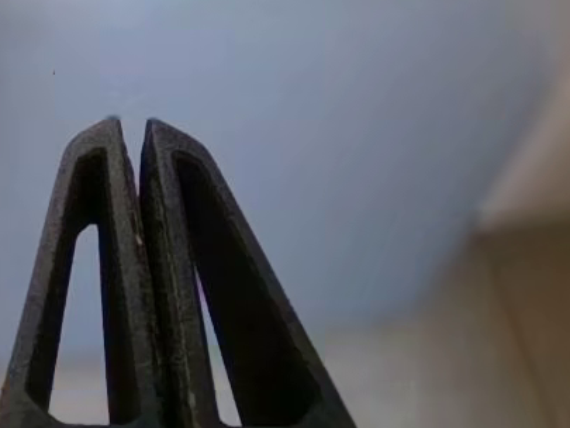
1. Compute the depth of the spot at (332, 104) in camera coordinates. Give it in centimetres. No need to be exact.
76 cm
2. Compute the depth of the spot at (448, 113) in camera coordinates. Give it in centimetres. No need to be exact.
82 cm
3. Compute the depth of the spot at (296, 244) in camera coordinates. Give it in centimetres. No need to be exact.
97 cm
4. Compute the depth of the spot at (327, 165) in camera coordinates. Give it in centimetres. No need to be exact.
84 cm
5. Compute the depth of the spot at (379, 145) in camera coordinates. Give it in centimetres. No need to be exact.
83 cm
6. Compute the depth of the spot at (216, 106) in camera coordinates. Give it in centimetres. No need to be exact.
72 cm
